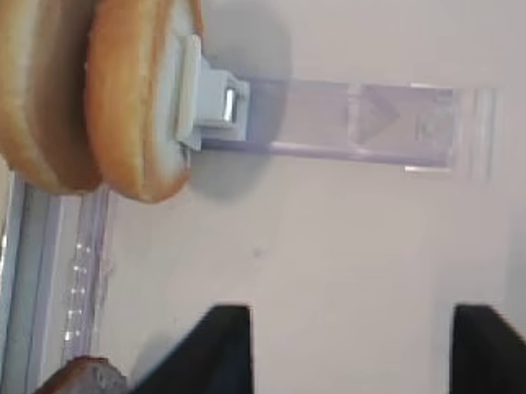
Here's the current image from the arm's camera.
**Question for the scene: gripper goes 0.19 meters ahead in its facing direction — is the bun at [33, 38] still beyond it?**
nope

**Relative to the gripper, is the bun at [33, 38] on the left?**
yep

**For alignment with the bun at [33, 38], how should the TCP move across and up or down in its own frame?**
left by 0.100 meters / up by 0.020 meters

